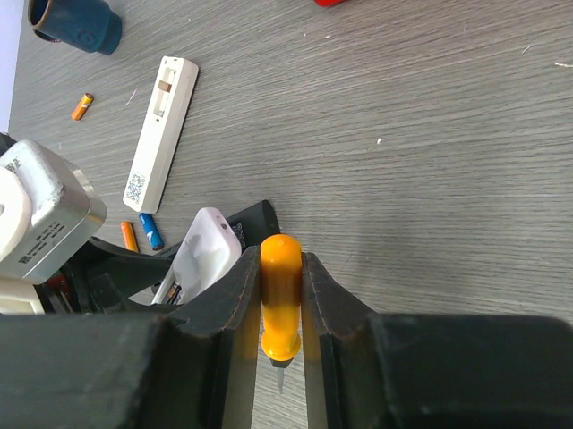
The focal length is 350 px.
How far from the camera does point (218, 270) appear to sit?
236 mm

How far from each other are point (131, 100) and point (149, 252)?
0.18 meters

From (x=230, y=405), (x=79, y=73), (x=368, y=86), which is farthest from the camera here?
(x=79, y=73)

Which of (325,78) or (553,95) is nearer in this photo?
(553,95)

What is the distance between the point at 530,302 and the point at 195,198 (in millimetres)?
254

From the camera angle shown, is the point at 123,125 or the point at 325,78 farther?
the point at 123,125

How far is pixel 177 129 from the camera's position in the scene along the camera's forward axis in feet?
1.08

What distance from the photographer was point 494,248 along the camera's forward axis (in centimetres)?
17.6

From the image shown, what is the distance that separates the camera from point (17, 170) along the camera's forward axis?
12.4 centimetres

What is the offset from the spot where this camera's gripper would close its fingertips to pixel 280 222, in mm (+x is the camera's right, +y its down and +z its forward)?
(-2, -12, 106)

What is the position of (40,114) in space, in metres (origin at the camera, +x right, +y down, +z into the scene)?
(-0.397, -0.160, 0.557)

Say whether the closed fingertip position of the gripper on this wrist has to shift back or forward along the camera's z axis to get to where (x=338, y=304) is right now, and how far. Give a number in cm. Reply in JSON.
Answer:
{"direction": "back", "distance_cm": 6.4}

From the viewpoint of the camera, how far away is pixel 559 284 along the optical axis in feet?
0.52

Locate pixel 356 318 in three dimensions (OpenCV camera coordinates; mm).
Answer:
(15, 23, 76)

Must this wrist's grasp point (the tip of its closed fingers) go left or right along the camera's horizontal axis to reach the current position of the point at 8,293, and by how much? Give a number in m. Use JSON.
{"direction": "left", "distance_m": 0.116}

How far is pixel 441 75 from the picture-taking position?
199mm

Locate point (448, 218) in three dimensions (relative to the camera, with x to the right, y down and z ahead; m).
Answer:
(0.087, 0.002, 0.190)

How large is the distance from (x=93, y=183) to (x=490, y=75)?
427mm

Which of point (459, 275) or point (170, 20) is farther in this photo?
point (170, 20)

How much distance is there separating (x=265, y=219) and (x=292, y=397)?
0.12m

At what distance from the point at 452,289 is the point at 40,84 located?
26.58 inches

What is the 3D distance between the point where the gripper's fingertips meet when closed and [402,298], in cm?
9.0

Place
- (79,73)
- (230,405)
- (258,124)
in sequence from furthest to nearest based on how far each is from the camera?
(79,73) → (258,124) → (230,405)

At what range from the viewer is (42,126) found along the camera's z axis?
0.55 meters

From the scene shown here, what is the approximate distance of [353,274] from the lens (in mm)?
219

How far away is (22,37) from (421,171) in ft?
2.57

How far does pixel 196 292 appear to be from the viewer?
0.25 meters
